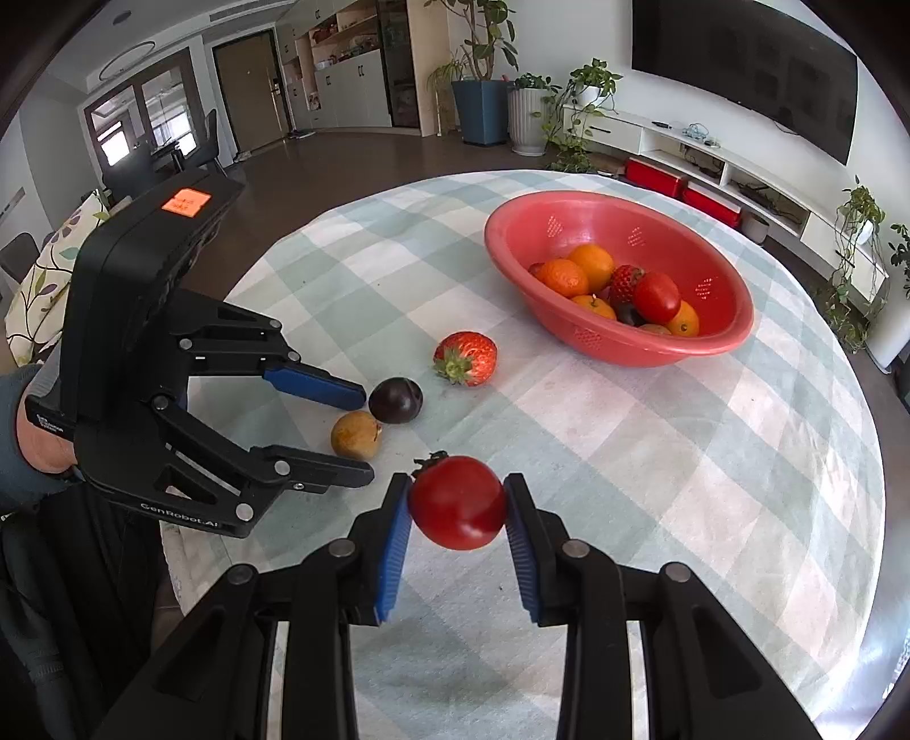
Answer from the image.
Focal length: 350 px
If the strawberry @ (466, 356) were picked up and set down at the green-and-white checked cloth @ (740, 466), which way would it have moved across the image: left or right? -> right
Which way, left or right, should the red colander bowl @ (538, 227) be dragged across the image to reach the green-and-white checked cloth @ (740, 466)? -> right
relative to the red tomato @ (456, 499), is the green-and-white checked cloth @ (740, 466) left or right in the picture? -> right
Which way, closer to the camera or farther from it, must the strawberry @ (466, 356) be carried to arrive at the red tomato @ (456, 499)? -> closer
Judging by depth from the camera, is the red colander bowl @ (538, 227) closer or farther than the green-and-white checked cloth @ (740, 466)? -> farther
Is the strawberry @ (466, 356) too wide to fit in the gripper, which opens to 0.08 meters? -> no
